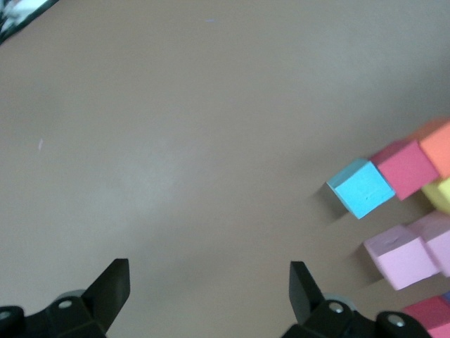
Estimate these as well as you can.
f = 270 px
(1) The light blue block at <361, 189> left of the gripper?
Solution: Nope
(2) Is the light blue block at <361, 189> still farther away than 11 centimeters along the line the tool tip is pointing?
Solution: Yep
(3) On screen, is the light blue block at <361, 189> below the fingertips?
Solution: Nope
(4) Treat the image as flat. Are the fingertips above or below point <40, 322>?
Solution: Above
